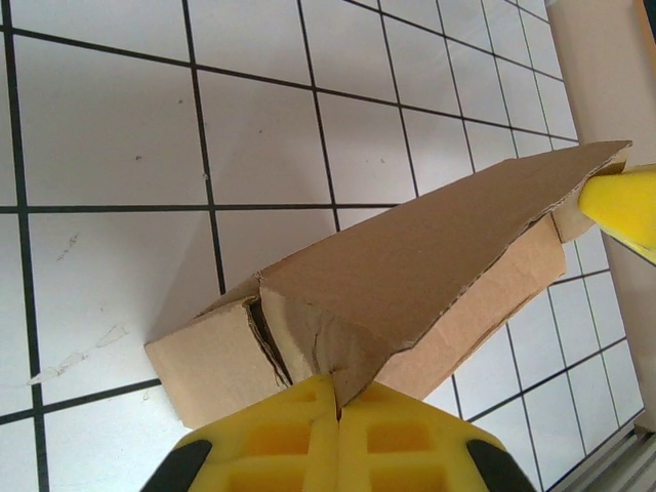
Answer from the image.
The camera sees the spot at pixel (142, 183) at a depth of 242 millimetres.
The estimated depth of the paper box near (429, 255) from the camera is 98 millimetres.
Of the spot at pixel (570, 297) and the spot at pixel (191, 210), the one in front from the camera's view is the spot at pixel (191, 210).
